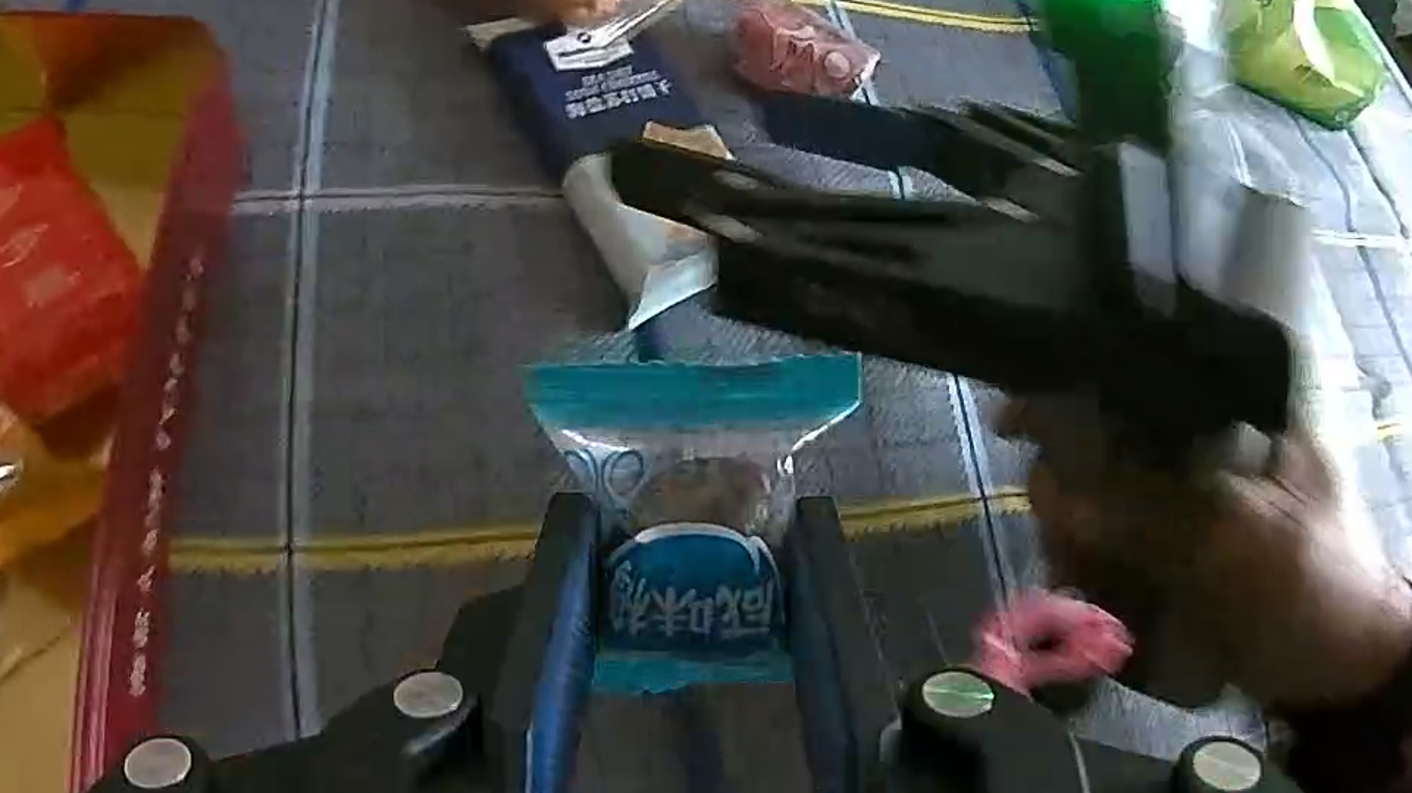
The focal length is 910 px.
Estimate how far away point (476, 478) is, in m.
0.238
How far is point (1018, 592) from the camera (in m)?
0.261
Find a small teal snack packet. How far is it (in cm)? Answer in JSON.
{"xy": [686, 453], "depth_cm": 12.5}
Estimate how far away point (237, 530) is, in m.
0.213
